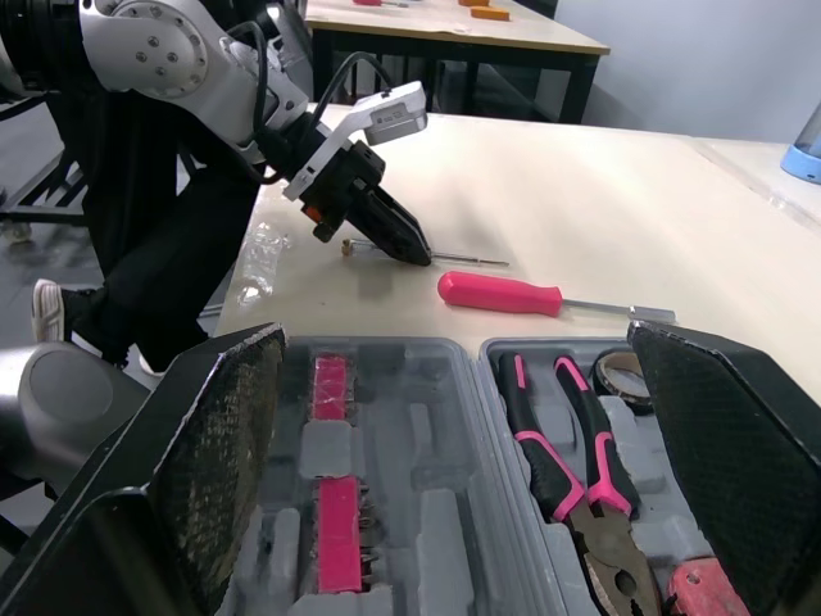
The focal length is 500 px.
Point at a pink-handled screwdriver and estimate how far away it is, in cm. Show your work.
Location: (459, 289)
Edge pixels: (438, 286), (675, 318)
Size in pixels = √((675 - 438)² + (318 - 286)²) = 239 px
Actual size ≈ 17.3 cm
Depth = focal length × actual size / size in pixels = 500 × 17.3 / 239 = 36.2 cm
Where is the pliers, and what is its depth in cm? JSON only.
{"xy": [617, 567], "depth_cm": 20.0}
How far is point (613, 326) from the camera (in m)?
0.346
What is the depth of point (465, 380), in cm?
27.4
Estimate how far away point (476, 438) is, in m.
0.246
